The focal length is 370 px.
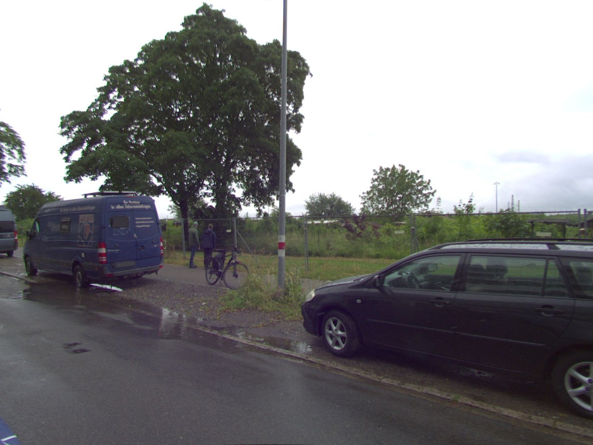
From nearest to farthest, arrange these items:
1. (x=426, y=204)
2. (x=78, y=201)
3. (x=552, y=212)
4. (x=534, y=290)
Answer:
1. (x=534, y=290)
2. (x=552, y=212)
3. (x=78, y=201)
4. (x=426, y=204)

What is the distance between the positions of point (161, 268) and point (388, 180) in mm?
59521

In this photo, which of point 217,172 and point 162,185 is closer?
point 217,172

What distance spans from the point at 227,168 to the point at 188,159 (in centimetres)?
465

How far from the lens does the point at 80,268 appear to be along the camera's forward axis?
10.1m

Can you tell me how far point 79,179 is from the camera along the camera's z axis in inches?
880

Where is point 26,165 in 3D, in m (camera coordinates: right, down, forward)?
(-22.91, -4.68, 29.98)

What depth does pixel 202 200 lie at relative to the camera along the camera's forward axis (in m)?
23.2

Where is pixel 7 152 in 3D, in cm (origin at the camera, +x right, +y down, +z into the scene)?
(-2444, -579, 2977)

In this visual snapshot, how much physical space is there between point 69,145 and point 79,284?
1788cm

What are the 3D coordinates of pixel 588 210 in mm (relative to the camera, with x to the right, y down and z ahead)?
(5973, -242, 7999)

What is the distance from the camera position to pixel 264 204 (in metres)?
25.3

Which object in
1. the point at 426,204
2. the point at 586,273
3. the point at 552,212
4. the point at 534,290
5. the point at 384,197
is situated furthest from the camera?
the point at 426,204

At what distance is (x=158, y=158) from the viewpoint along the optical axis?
24.0 metres

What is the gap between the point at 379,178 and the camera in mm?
67100

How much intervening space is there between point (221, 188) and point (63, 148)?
1083 cm

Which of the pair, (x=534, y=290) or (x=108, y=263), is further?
(x=108, y=263)

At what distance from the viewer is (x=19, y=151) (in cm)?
2957

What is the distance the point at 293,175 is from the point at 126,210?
67.0ft

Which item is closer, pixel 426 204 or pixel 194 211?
pixel 194 211

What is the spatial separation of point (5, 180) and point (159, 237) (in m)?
25.4

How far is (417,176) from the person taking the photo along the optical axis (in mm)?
67128

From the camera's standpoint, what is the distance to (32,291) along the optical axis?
33.0ft
